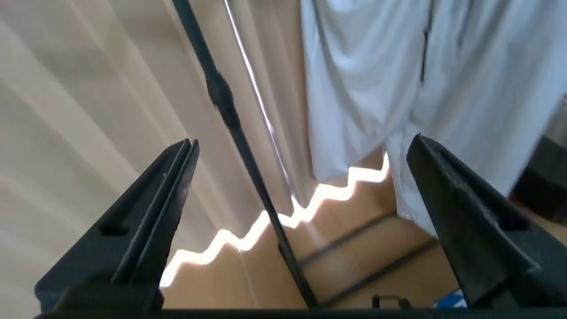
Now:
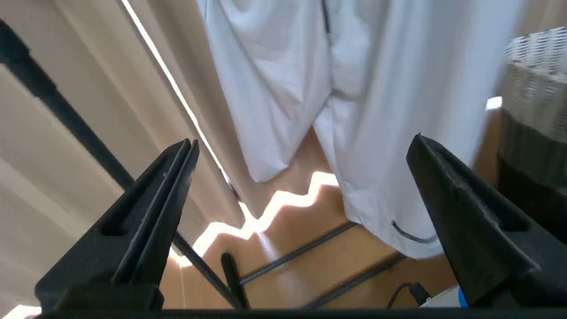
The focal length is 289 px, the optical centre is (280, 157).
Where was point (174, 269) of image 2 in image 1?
[235, 254]
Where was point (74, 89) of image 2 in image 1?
[192, 107]
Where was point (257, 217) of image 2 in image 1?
[304, 207]
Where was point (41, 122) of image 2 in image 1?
[166, 135]
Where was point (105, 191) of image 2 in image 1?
[196, 189]
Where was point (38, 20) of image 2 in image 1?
[181, 58]
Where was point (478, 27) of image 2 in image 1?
[547, 96]
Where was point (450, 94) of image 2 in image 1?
[519, 130]
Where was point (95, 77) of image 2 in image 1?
[210, 98]
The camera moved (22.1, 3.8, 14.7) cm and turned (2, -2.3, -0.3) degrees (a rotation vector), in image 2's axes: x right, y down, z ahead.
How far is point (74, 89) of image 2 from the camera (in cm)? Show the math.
Same point in image 1: (192, 107)
Lens distortion: small
Without the rotation = (192, 107) rotated by (-2, 2.3, 0.3) degrees = (205, 117)
Shift in x = 205 − 74 = 131 px
Pixels from centre = 205 − 280 = -75 px
Depth = (focal length × move right − pixels from centre × move ahead) ÷ shift = (289 × 22.1 − (-75) × 14.7) ÷ 131 = (6386.9 − (-1102.5)) ÷ 131 = 7489.4 ÷ 131 = 57.2 cm
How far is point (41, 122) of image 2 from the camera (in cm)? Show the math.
Same point in image 1: (166, 135)
Lens distortion: small
Without the rotation = (166, 135) rotated by (-2, 2.3, 0.3) degrees = (180, 145)
Shift in x = 180 − 41 = 139 px
Pixels from centre = 180 − 280 = -100 px
Depth = (focal length × move right − pixels from centre × move ahead) ÷ shift = (289 × 22.1 − (-100) × 14.7) ÷ 139 = (6386.9 − (-1470)) ÷ 139 = 7856.9 ÷ 139 = 56.5 cm
